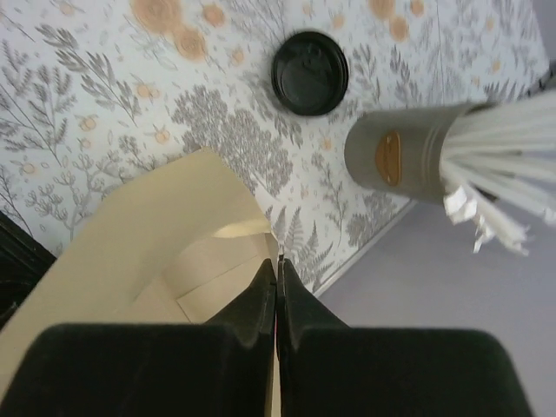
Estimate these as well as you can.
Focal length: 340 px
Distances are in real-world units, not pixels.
From the spot at pixel column 306, row 36 to the spot at pixel column 413, row 309 it is 13.3 inches.
Checking the spot at pixel column 413, row 309 against the spot at pixel column 536, row 295, the farther from the camera turns out to be the spot at pixel column 413, row 309.
From where the picture was taken, the spot at pixel column 148, row 87 is about 13.4 inches away.
The segment joining the spot at pixel column 248, row 76 and the spot at pixel column 498, row 242 has a length of 13.9 inches.
The spot at pixel column 427, row 165 and the spot at pixel column 248, row 76 differ in depth, and the closer of them is the spot at pixel column 427, row 165.
